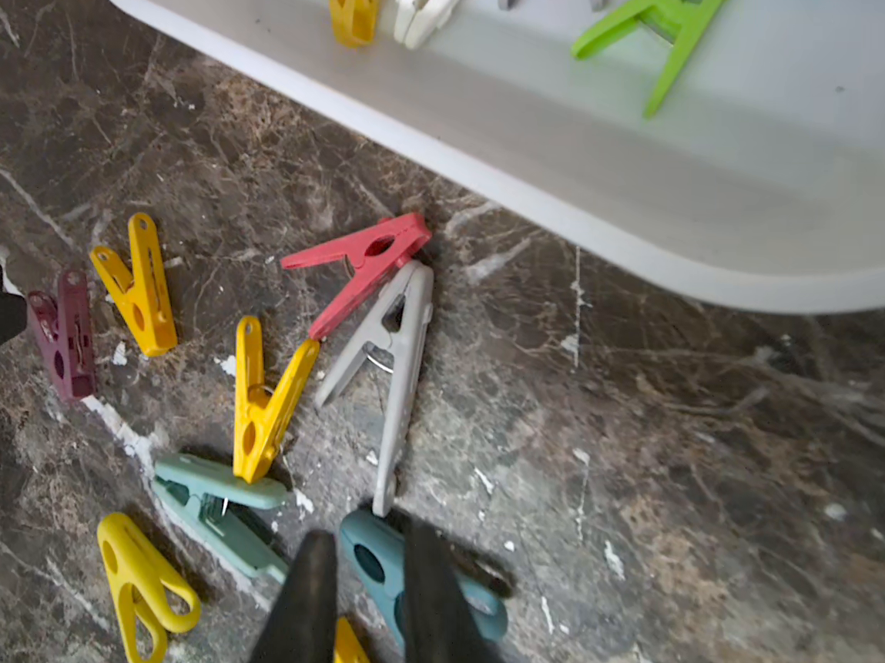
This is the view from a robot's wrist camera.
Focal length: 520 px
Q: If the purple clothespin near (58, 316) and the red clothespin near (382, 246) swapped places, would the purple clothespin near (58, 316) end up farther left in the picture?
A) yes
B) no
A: B) no
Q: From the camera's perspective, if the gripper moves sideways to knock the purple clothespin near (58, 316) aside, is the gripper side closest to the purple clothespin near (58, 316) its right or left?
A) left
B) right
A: A) left
